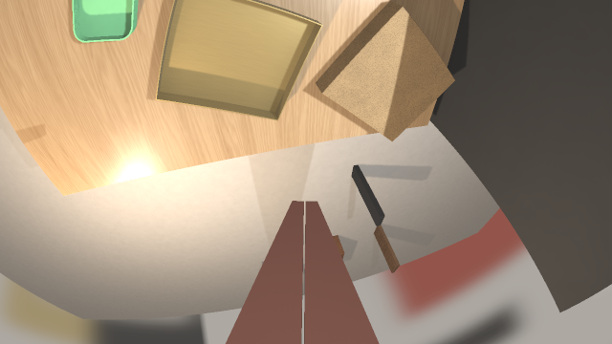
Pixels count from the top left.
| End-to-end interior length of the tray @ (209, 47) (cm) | 23 |
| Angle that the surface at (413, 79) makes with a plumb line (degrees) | 90 |
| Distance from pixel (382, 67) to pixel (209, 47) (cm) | 31 |
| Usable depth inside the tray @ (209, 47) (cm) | 3 |
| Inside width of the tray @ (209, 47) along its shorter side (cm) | 19 |
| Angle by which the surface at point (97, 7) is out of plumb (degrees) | 90 |
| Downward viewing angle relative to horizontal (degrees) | 41 |
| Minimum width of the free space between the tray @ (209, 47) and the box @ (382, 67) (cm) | 5 |
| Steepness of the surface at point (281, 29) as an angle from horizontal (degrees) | 0 |
